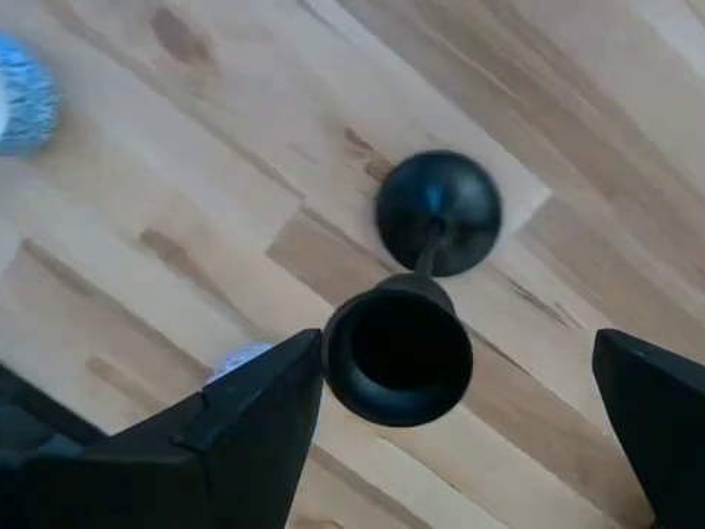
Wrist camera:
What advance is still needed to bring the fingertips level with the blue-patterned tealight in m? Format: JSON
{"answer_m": 0.147}

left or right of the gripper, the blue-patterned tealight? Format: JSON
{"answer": "left"}

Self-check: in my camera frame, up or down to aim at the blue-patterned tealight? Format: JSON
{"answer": "up"}

